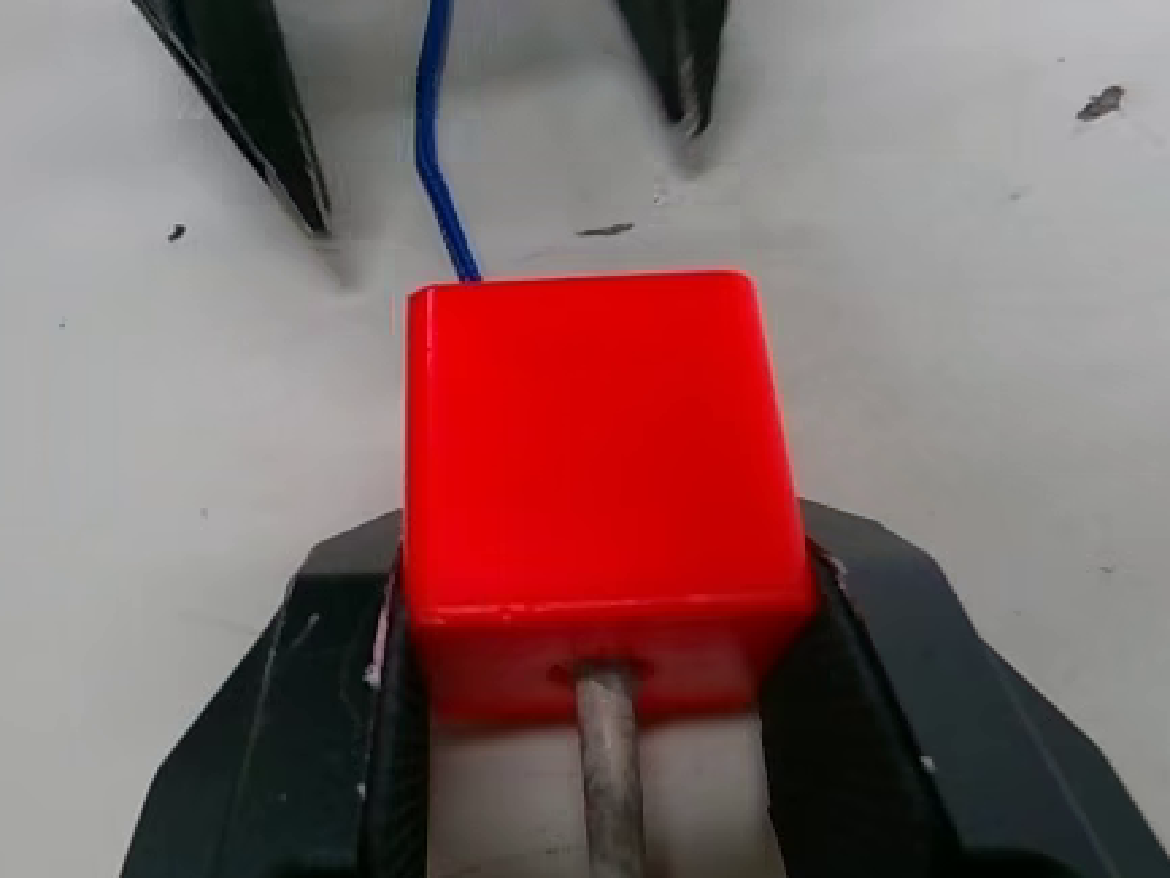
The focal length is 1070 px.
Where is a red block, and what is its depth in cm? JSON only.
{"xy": [595, 479], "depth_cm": 7.9}
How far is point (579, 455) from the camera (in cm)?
8.0
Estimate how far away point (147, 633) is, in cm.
10.0
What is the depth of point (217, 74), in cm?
10.6
